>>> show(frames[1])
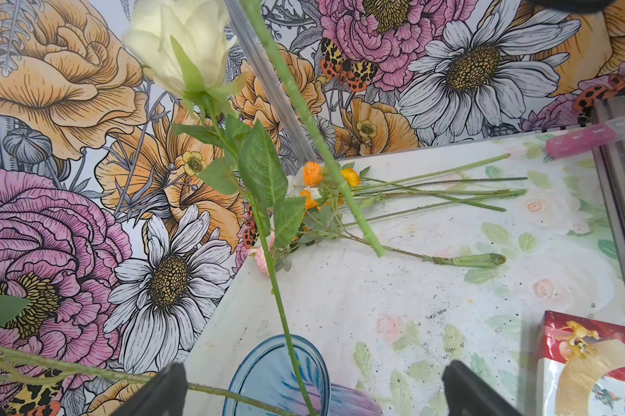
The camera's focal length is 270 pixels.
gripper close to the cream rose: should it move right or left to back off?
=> Right.
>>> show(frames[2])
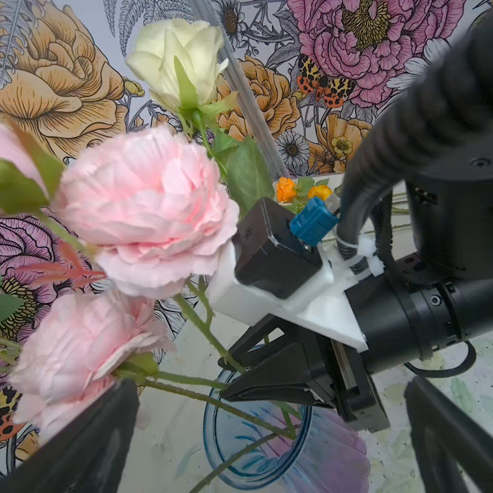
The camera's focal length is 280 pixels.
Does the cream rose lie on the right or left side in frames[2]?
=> Left.
